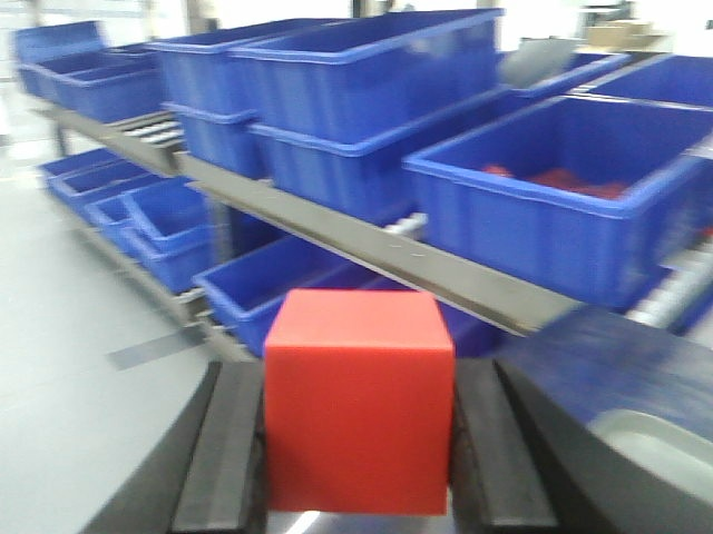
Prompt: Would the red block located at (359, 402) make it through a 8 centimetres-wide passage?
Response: Yes

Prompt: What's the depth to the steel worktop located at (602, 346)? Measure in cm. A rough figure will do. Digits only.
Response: 65

